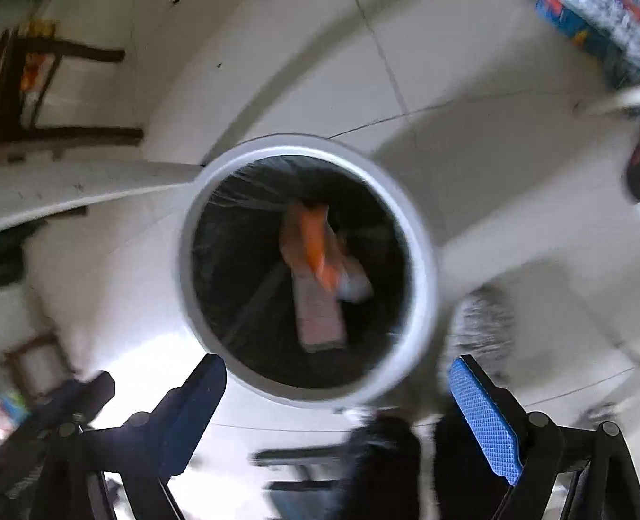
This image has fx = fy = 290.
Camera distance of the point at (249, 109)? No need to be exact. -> 48 centimetres.
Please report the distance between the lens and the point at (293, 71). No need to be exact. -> 44 centimetres.
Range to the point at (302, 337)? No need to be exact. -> 30 centimetres.
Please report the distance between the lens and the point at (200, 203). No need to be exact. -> 25 centimetres.
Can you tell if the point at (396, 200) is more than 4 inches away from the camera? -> Yep.
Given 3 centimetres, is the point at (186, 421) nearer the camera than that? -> Nope.
